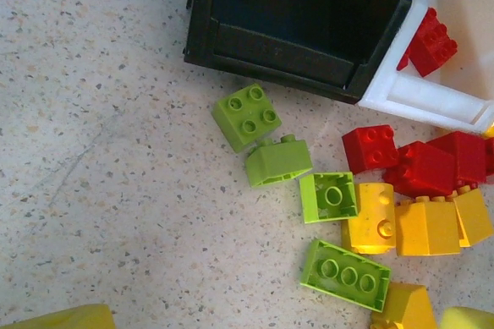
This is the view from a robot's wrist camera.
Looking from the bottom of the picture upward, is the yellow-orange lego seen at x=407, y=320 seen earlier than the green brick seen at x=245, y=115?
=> yes
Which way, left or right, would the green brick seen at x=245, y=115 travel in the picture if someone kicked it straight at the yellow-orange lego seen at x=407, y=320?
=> right
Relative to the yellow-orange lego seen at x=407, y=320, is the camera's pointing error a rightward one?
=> no
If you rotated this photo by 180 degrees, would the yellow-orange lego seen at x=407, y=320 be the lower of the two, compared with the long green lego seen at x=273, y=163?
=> no
